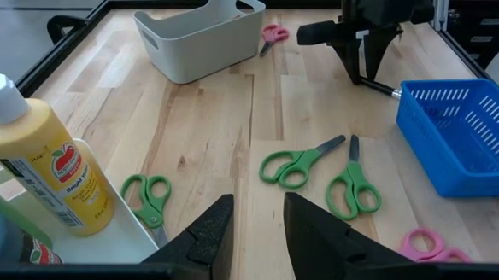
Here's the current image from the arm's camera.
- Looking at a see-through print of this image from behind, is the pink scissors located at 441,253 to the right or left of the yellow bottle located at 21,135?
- Left.
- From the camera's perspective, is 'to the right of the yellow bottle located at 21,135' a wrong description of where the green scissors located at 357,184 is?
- No.
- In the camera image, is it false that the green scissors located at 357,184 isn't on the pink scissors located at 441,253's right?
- No.
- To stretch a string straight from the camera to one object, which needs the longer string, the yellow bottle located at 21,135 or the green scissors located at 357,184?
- The green scissors.
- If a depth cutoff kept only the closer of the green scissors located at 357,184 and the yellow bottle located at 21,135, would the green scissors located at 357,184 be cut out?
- Yes.
